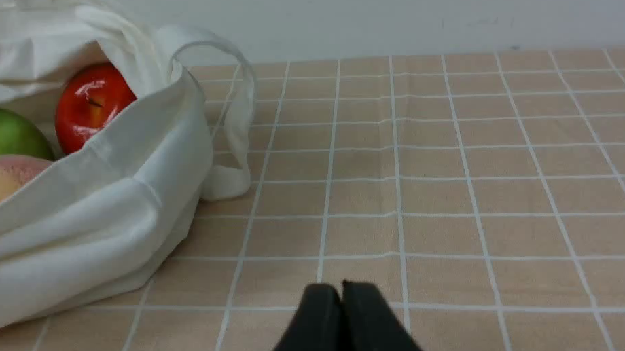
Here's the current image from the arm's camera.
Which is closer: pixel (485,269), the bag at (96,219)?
the bag at (96,219)
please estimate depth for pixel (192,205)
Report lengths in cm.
around 35.9 cm
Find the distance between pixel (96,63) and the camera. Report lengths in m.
around 0.394 m
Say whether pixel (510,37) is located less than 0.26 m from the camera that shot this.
no
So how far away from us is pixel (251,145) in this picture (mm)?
around 456 mm
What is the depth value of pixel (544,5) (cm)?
around 56.2 cm
